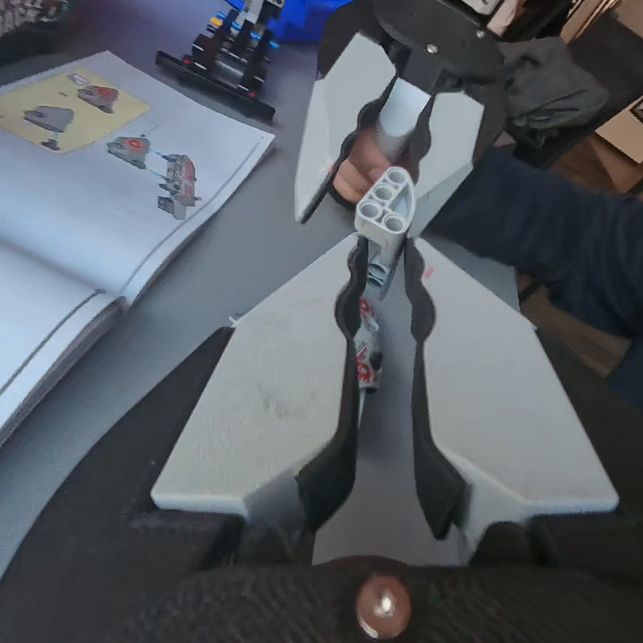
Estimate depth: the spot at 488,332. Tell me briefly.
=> Somewhere near 3.6in.
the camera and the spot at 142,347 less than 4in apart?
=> No.
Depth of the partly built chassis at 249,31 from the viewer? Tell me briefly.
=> Estimated at 15.2in.
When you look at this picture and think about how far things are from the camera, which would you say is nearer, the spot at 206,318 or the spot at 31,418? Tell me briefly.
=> The spot at 31,418 is nearer the lens.
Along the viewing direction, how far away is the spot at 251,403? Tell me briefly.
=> About 3.2in.
